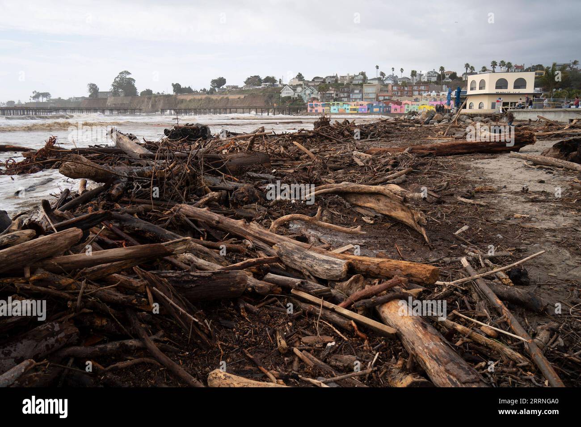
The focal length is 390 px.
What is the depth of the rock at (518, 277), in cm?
514.1
